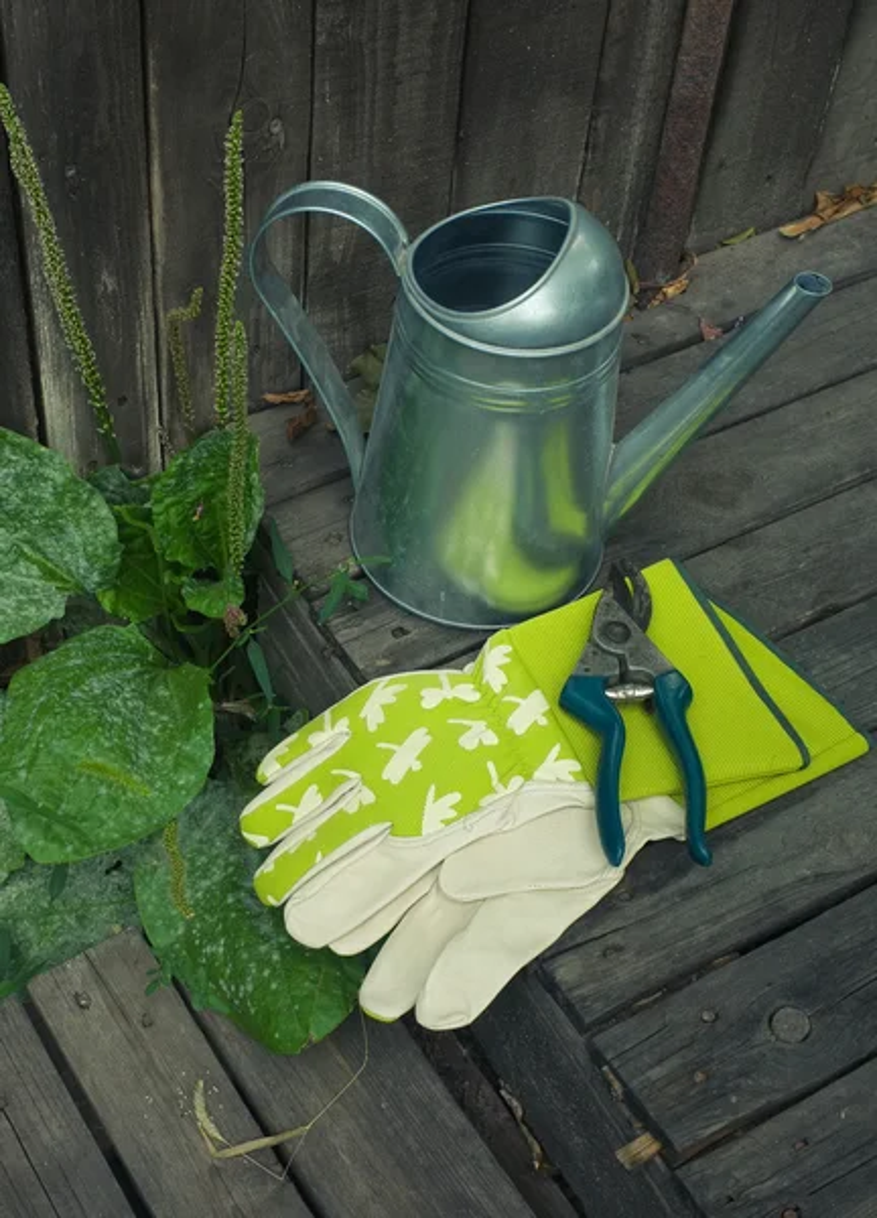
1. I need to know: is the plant stem at pixel <228, 268> over 3 ft from the camera? Answer in JSON.
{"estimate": true}
2. Is the gap between the camera and the galvanized watering can at pixel <502, 402> smaller than 7 ft? Answer in JSON.
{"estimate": true}
3. Is the pruning shears at pixel <634, 681> less than 10 ft from the camera? Answer in JSON.
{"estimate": true}
4. Guess how far the point at <792, 989> is from the lens. I need it in feet. Answer in JSON.
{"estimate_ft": 4.6}
5. From the viewpoint of this shot, is the point at <813, 802> under 10 ft away? Answer in JSON.
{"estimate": true}
